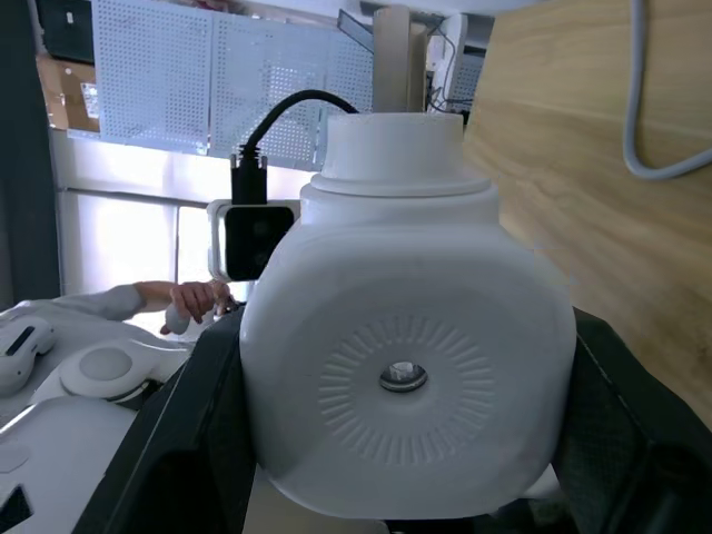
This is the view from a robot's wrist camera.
<question>What depth does the camera see the spot at (375, 246) at (cm)? Answer in JSON.</question>
<answer>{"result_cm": 6.7}</answer>
<question>Depth to the spot at (572, 318), please. [cm] Answer in JSON.</question>
<answer>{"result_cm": 7.3}</answer>
<question>Need to know the nearer one: the spot at (523, 455) or the spot at (585, 203). Answer in JSON.</question>
<answer>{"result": "spot at (523, 455)"}</answer>
<question>How much deeper does the spot at (658, 206) sit in the image than the spot at (563, 300) (cm)? Answer in JSON.</question>
<answer>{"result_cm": 20.7}</answer>
<question>What's the distance between the spot at (375, 246) and the spot at (563, 300) (cm)? Answer in JSON.</question>
<answer>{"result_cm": 3.2}</answer>
<question>how far away is the spot at (237, 419) from the camera in this shot
[cm] Answer in JSON.</question>
<answer>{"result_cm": 7.1}</answer>
